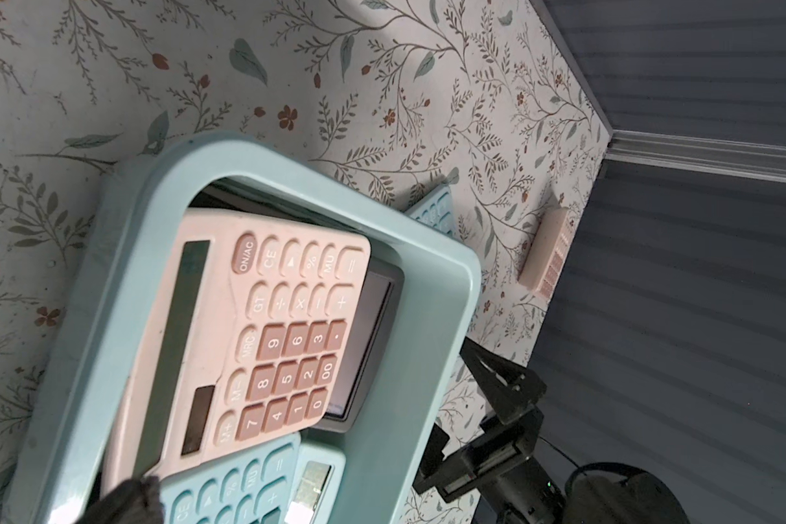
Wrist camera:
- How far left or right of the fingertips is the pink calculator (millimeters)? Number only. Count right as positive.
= -45
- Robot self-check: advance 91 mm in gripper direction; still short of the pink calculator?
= yes
